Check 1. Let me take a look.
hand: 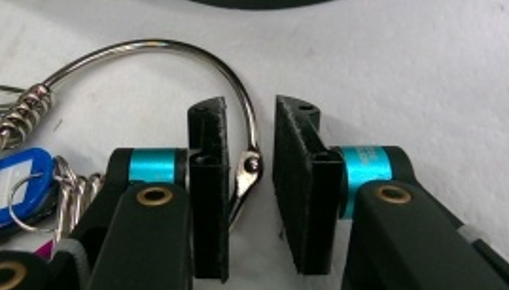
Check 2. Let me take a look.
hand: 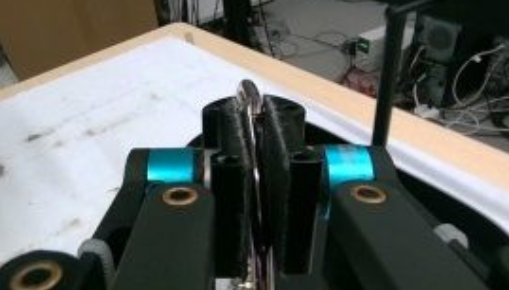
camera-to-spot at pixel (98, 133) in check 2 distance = 47.8 centimeters
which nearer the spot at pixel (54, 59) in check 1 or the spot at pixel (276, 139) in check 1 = the spot at pixel (276, 139) in check 1
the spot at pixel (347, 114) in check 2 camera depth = 48.3 centimeters
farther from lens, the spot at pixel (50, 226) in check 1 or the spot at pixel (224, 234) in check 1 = the spot at pixel (50, 226) in check 1
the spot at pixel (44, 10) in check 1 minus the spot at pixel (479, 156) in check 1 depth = 5.5 centimeters
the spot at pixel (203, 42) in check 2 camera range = 70.5 centimeters
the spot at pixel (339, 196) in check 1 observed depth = 8.0 centimeters
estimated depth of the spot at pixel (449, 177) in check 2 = 38.4 centimeters
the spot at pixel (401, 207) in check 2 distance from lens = 7.2 centimeters
